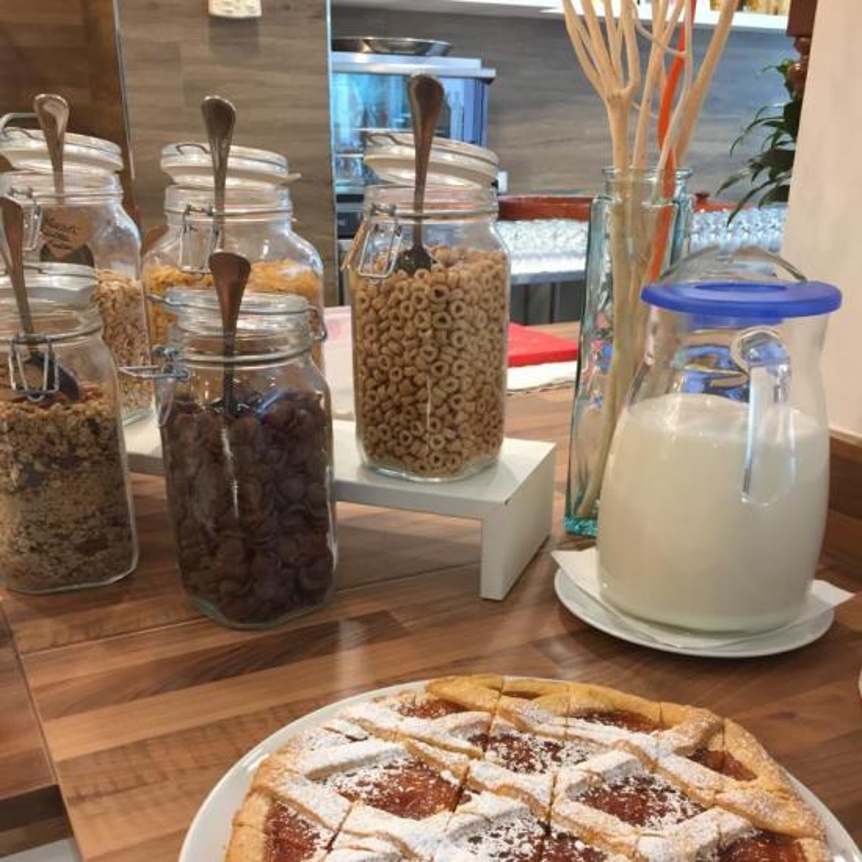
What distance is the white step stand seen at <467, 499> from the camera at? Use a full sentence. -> The distance from the camera to the white step stand seen at <467, 499> comes out to 96.2 cm.
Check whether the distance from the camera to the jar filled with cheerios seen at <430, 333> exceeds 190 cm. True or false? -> false
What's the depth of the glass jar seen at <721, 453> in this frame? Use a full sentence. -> From the viewpoint of this photo, the glass jar seen at <721, 453> is 85.3 cm away.
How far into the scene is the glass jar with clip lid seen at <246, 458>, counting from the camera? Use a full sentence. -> Looking through the camera, the glass jar with clip lid seen at <246, 458> is about 88.5 cm away.
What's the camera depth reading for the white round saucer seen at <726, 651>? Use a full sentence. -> From where the picture was taken, the white round saucer seen at <726, 651> is about 88.1 cm away.
